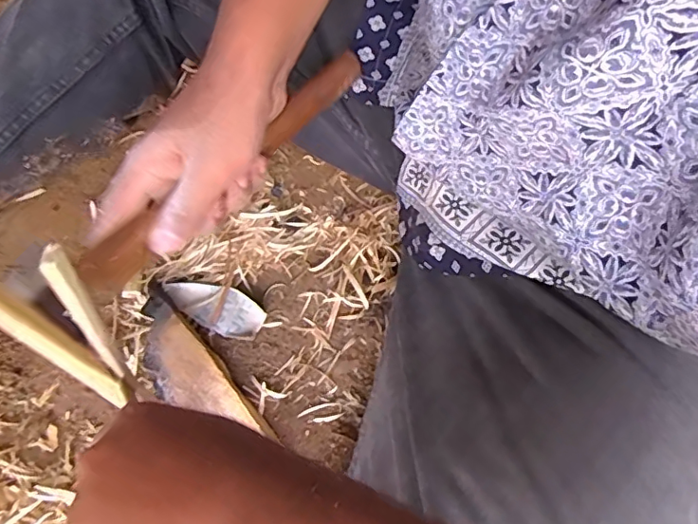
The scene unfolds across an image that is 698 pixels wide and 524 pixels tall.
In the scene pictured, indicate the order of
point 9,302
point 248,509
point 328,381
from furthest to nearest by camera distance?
point 328,381 > point 9,302 > point 248,509

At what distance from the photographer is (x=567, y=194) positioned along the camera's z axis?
9.33 inches

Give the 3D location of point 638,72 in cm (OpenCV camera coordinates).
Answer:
(9.3, -6.1, 17.3)

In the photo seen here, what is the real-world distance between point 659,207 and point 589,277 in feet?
0.168

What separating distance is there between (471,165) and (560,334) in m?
0.116

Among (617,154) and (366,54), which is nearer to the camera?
(617,154)

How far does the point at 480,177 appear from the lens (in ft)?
0.923

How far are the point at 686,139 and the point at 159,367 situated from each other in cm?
43.1

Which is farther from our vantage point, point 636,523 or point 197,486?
point 636,523

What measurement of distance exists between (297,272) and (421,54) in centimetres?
24.7

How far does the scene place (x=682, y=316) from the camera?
0.199 m

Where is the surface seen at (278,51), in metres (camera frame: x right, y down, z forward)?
(-0.042, -0.126, 0.323)

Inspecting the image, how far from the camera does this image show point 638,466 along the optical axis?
28.7 cm

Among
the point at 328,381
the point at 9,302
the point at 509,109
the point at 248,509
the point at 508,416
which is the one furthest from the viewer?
the point at 328,381

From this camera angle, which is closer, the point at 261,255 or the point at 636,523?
the point at 636,523

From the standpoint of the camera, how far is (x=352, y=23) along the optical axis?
41.8 cm

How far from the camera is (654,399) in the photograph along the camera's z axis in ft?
0.977

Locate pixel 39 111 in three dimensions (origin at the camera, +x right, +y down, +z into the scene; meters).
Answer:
(-0.262, -0.127, 0.456)

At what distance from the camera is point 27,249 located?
54.2 centimetres

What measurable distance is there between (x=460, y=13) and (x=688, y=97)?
121mm

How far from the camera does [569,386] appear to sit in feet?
0.989

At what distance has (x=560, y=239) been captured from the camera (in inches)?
9.85

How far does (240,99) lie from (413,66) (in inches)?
4.60
